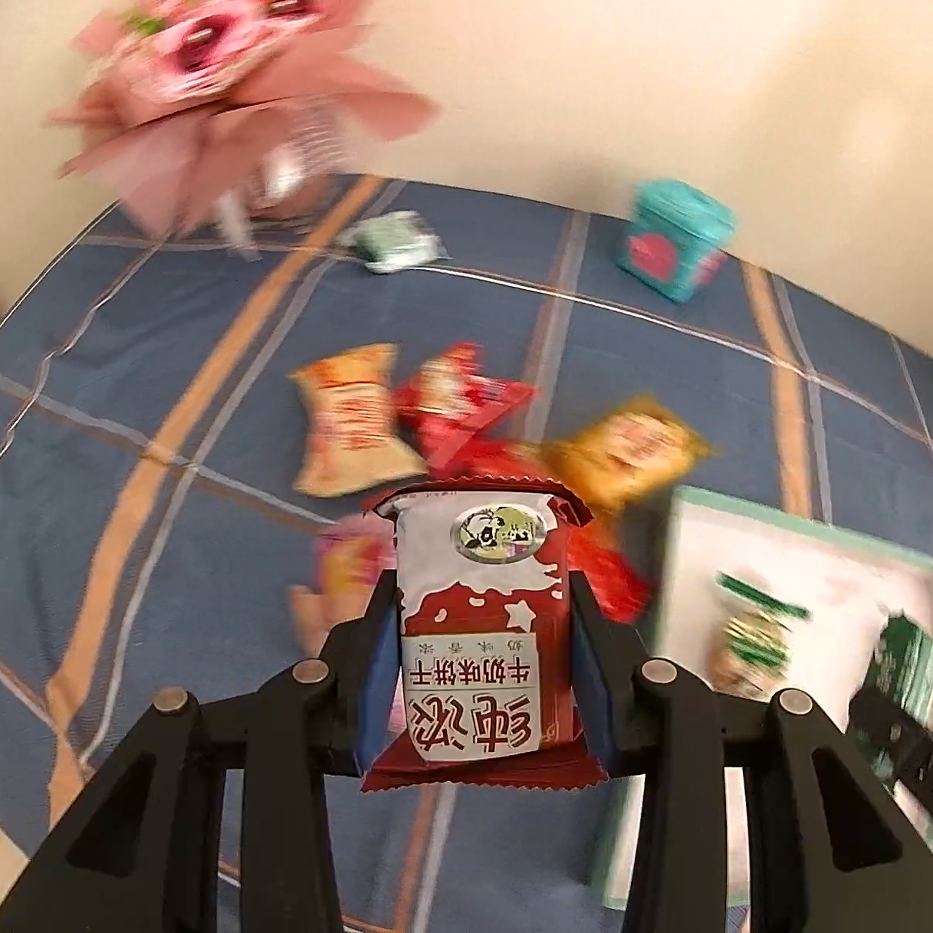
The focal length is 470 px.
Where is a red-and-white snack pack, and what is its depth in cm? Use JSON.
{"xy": [482, 581], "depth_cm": 9.8}
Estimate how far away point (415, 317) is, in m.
0.33
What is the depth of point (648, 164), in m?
0.38
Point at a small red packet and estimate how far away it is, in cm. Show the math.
Location: (448, 402)
Edge pixels: (422, 365), (482, 430)
Size in pixels = √((482 - 422)² + (430 - 365)²) = 88 px
Actual size ≈ 5.1 cm
Distance = focal length · actual size / size in pixels = 470 · 5.1 / 88 = 27.2 cm
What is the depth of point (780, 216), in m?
0.37
